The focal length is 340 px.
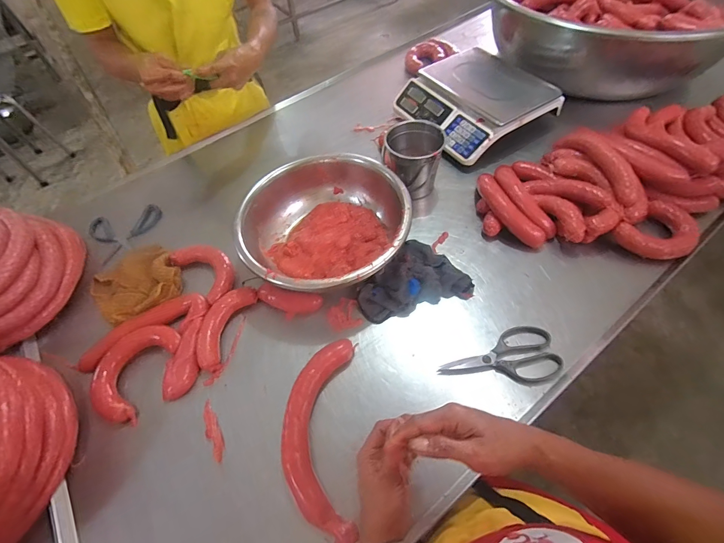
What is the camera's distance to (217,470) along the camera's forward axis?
1.810 feet

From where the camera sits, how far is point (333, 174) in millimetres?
788

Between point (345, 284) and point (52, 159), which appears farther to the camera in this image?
point (52, 159)

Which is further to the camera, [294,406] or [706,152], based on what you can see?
[706,152]

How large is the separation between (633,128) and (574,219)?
27.7cm

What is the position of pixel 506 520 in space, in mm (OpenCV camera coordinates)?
(182, 313, 428)

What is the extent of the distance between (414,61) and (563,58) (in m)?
0.44

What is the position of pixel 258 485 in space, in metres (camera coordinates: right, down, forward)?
(-0.163, 0.336, 0.534)

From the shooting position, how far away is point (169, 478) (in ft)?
1.79

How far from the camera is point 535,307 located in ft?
2.13

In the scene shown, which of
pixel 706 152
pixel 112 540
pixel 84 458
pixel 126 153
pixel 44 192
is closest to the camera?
pixel 112 540

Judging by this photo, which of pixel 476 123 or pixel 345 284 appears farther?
pixel 476 123

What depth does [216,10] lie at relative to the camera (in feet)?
2.73

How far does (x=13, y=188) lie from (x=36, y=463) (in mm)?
2381

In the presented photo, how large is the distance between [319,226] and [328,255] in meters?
0.08

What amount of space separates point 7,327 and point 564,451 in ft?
3.05

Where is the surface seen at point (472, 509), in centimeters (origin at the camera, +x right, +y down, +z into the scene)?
(16.0, 34.6, 49.5)

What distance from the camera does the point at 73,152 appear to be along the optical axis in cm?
220.4

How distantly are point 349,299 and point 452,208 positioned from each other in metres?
0.34

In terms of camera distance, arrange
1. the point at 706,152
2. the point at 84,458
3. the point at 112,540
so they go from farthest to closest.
the point at 706,152 → the point at 84,458 → the point at 112,540

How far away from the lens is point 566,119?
1091 millimetres

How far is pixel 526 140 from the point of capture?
1249 mm

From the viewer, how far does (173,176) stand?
3.245 ft
